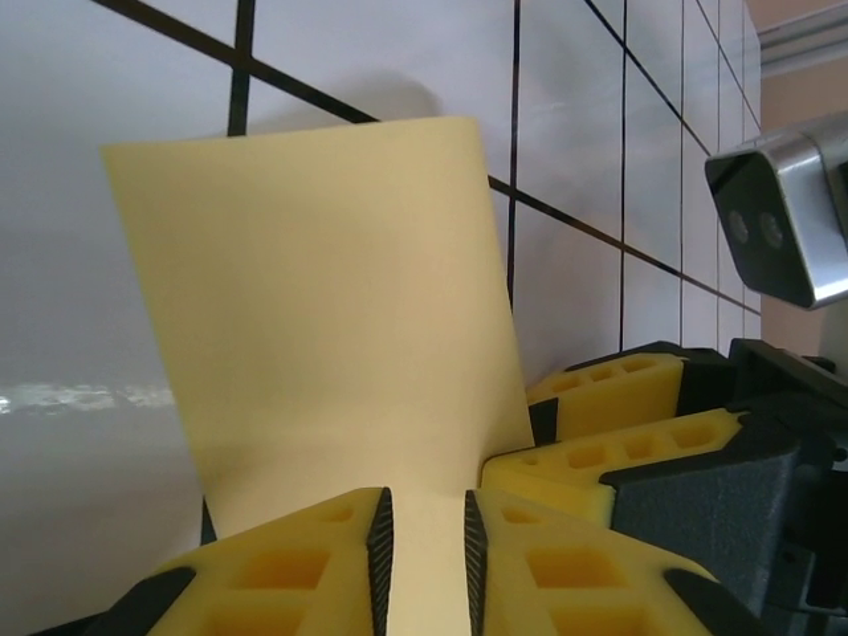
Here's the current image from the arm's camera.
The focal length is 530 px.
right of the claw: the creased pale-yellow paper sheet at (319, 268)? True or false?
false
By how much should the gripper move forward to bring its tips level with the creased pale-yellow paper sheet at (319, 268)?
0.037 m
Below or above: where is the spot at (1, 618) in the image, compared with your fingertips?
below
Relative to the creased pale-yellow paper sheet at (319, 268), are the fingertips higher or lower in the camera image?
lower
